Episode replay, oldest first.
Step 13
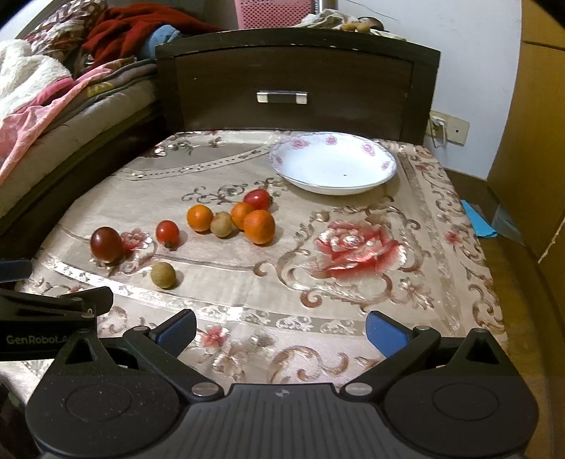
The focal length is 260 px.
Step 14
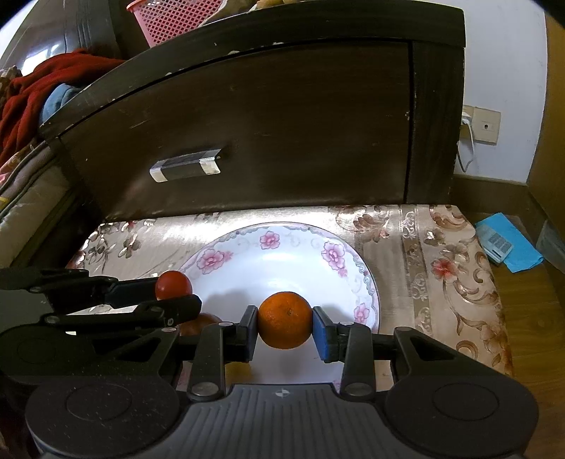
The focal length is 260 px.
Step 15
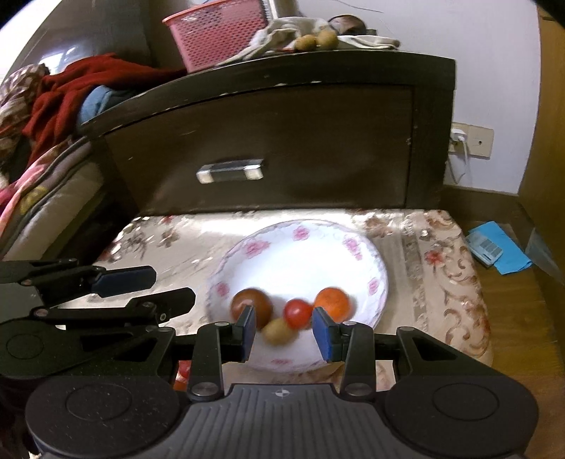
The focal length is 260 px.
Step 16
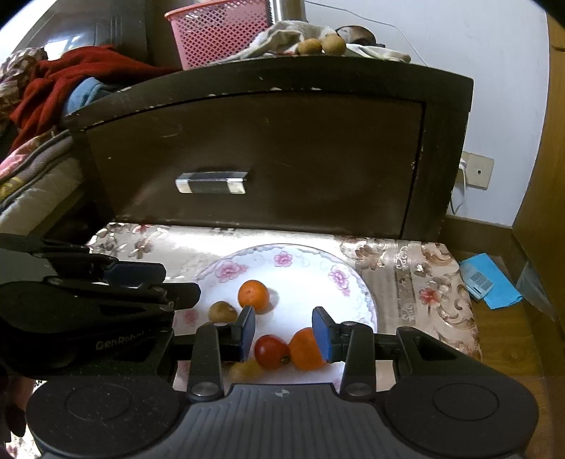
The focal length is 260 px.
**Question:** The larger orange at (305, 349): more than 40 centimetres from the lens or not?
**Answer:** No.

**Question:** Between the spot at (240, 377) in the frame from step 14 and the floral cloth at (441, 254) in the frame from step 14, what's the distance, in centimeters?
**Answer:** About 19.9 centimetres.

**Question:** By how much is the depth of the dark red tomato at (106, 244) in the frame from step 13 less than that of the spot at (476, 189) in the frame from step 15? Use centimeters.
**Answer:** 37.4 centimetres.

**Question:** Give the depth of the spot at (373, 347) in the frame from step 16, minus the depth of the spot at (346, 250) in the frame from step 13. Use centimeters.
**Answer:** -19.0 centimetres.

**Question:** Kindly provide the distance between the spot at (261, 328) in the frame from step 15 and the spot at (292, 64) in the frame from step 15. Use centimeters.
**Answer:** About 26.6 centimetres.

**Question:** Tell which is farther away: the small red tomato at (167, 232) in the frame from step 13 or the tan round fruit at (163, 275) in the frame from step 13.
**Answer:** The small red tomato.

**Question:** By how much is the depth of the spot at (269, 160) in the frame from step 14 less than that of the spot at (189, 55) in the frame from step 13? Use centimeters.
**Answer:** 13.6 centimetres.

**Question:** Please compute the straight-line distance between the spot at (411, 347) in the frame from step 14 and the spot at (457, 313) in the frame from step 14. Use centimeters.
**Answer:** About 14.2 centimetres.

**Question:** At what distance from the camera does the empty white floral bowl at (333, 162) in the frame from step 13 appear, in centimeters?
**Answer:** About 38.4 centimetres.

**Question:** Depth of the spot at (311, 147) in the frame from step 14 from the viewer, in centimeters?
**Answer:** About 22.6 centimetres.

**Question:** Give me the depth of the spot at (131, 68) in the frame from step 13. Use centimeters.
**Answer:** About 37.4 centimetres.

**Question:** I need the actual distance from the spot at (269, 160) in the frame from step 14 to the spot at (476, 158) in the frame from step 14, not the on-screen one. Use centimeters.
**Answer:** About 60.0 centimetres.

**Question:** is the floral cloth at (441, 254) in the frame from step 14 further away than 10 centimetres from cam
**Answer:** Yes.

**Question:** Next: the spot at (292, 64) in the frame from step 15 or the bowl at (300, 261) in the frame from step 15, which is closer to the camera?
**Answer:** The spot at (292, 64) in the frame from step 15.

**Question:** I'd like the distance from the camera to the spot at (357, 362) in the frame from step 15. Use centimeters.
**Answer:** About 6.8 centimetres.

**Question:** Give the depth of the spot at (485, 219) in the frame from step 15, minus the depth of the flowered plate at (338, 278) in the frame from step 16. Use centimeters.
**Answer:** 41.5 centimetres.

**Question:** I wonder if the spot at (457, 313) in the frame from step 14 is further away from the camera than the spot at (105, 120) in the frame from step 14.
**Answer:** No.

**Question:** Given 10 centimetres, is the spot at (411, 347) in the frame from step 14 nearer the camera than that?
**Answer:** Yes.

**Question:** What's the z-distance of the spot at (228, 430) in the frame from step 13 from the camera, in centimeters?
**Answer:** About 4.3 centimetres.

